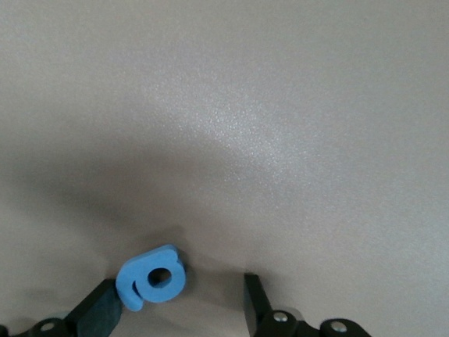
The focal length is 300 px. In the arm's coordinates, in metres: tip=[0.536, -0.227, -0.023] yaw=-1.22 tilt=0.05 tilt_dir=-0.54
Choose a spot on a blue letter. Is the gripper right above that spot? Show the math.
Blue letter: at (151, 277)
Going straight down, the gripper lands at: (180, 299)
Offset right in the image ≈ -0.013 m
Offset up in the image ≈ 0.020 m
Image right, in the arm's axes = (cos(yaw), sin(yaw)) = (cos(-1.22), sin(-1.22)) = (0.344, -0.939)
Image up, in the arm's axes = (-sin(yaw), cos(yaw)) = (0.939, 0.344)
Move = offset right × image right + offset up × image up = -0.013 × (0.344, -0.939) + 0.020 × (0.939, 0.344) = (0.014, 0.019) m
New position = tip + move = (0.536, -0.227) + (0.014, 0.019) = (0.550, -0.208) m
Distance to move = √(0.014² + 0.019²) = 0.024 m
Lined up (within 0.02 m)? 0.024 ≥ 0.02, so no
